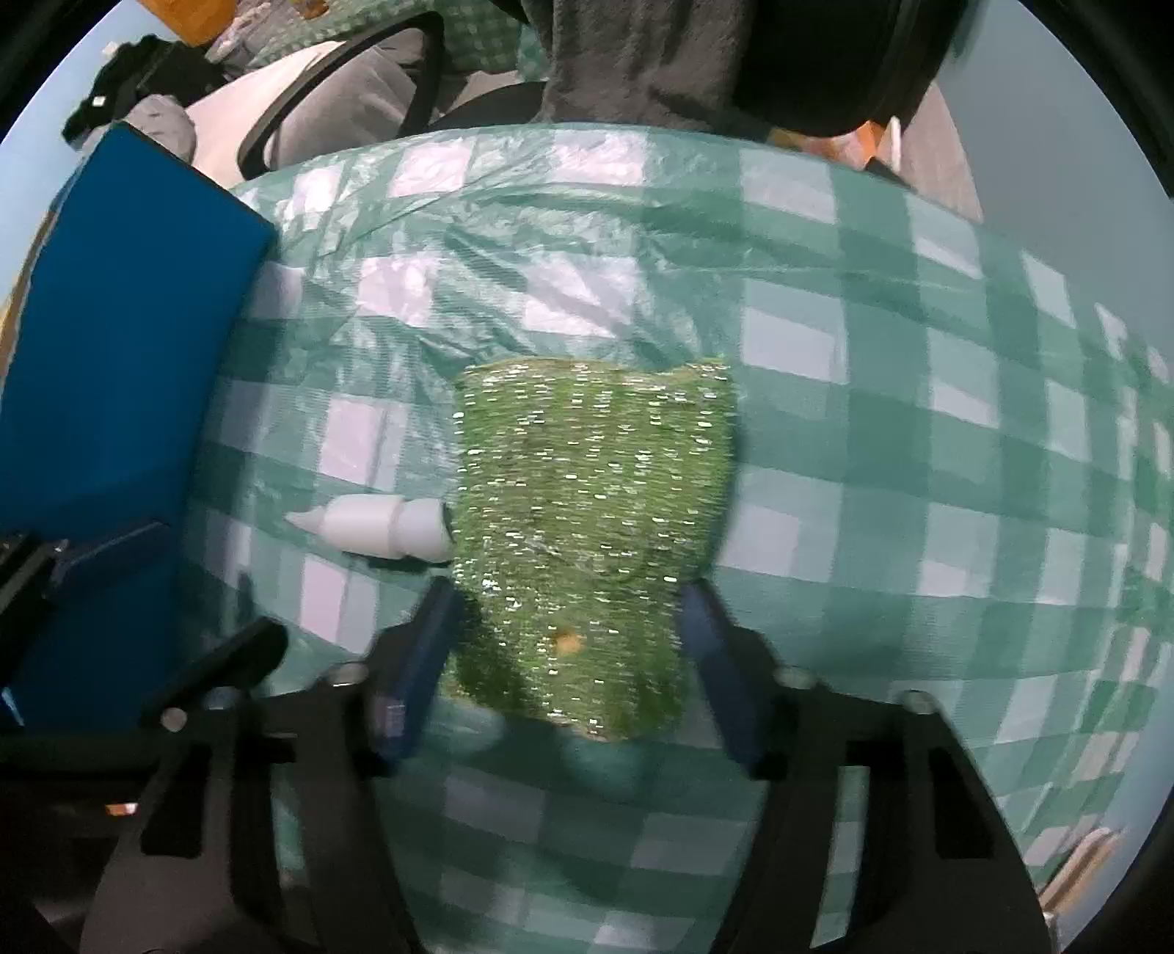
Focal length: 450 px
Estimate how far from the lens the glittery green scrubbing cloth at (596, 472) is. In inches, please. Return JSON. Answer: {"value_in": 4.6}
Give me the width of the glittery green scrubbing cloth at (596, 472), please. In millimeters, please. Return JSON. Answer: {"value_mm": 70}
